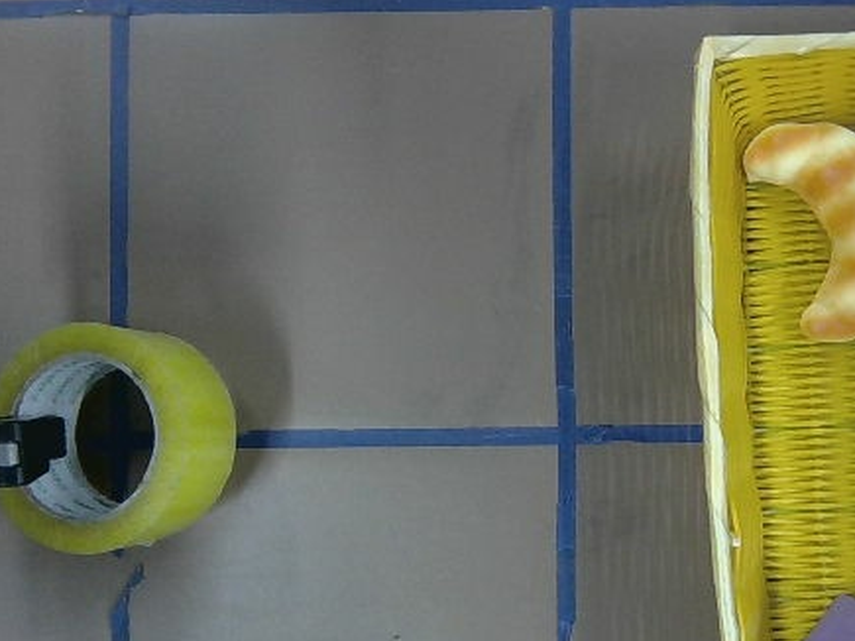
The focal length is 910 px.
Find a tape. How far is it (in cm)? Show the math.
Location: (59, 510)
Opposite edges: (101, 324), (127, 545)
Size in the image = √((127 − 101)² + (545 − 324)²) = 223 px
Physical size ≈ 11.0 cm
Distance from the camera = focal length × physical size / size in the image = 910 × 11.0 / 223 = 44.9 cm
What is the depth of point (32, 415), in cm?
46.4
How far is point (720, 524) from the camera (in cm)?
42.4
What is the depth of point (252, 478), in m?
0.500
